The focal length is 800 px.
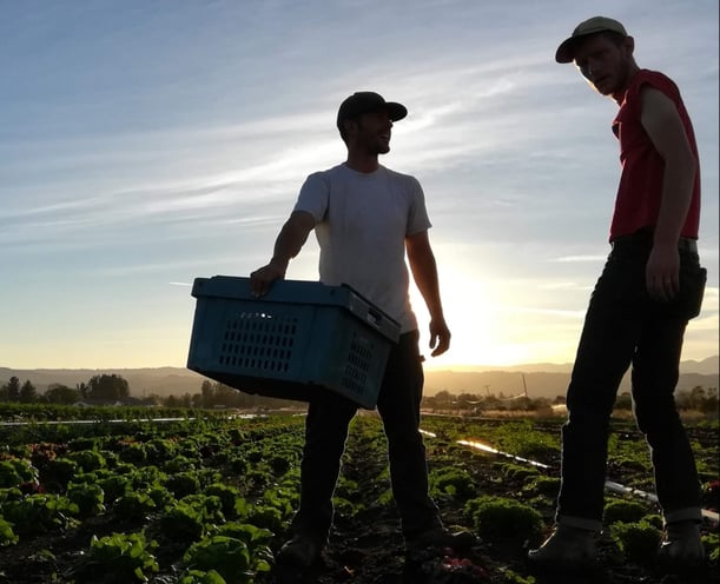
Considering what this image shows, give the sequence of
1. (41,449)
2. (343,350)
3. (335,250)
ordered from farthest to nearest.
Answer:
(41,449), (335,250), (343,350)

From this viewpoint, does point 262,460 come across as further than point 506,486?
Yes

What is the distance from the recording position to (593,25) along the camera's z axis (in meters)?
3.72

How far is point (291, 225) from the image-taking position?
4035mm

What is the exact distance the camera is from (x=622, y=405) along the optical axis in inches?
1966

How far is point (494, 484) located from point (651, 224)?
223 inches

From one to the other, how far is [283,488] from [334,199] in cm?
406

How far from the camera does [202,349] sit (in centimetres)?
371

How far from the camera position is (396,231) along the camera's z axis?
14.0ft

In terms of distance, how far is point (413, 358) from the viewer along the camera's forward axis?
432cm

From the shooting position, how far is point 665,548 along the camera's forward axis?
3.90m

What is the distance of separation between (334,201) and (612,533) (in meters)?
2.48

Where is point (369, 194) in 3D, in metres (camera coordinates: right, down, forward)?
(0.05, -0.51, 4.24)

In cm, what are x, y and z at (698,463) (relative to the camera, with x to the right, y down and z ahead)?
(507, 257, 1204)

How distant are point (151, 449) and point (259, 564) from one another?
421 inches

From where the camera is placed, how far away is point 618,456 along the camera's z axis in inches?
502

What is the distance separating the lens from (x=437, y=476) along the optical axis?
8.01m

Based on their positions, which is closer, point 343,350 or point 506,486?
point 343,350

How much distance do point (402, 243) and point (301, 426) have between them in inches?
1028

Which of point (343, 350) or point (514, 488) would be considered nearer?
point (343, 350)

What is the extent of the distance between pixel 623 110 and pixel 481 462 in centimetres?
935

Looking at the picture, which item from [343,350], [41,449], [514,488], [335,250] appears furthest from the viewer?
[41,449]

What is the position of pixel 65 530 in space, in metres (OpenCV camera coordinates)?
(-2.28, 1.84, 6.21)
